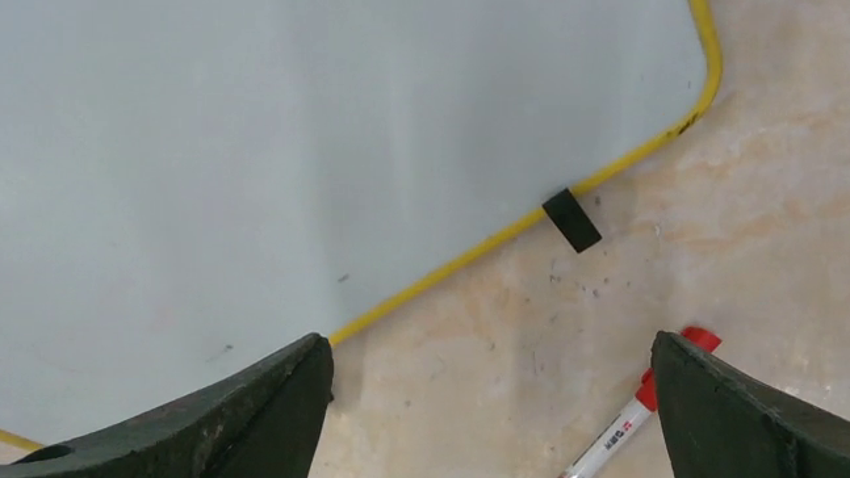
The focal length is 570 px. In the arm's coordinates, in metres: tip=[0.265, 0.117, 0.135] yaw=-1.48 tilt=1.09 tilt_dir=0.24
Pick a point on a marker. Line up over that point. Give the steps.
Marker: at (636, 412)
Where the gripper would land: (565, 360)
Error right in the image ~ 0.031 m
Error up in the image ~ -0.023 m
Image right, in the arm's axes = (cos(yaw), sin(yaw)) = (cos(-1.48), sin(-1.48)) = (0.091, -0.996)
Image up, in the arm's axes = (-sin(yaw), cos(yaw)) = (0.996, 0.091)
Move = error right * image right + error up * image up = 0.031 * (0.091, -0.996) + (-0.023) * (0.996, 0.091) = (-0.020, -0.033) m
Target = tip + move = (0.265, 0.117) + (-0.020, -0.033) = (0.245, 0.084) m
Length of the move = sqrt((-0.020)**2 + (-0.033)**2) = 0.039 m
Lined up before the move (within 0.02 m)? 0.039 >= 0.02, so no
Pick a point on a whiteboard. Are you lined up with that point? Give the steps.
Whiteboard: at (264, 125)
Where the gripper would land: (565, 360)
Error right in the image ~ -0.081 m
Error up in the image ~ 0.074 m
Image right, in the arm's axes = (cos(yaw), sin(yaw)) = (cos(-1.48), sin(-1.48)) = (0.091, -0.996)
Image up, in the arm's axes = (-sin(yaw), cos(yaw)) = (0.996, 0.091)
Move = error right * image right + error up * image up = -0.081 * (0.091, -0.996) + 0.074 * (0.996, 0.091) = (0.066, 0.087) m
Target = tip + move = (0.265, 0.117) + (0.066, 0.087) = (0.331, 0.204) m
Length of the move = sqrt(0.066**2 + 0.087**2) = 0.109 m
Lined up (within 0.02 m)? 0.109 >= 0.02, so no
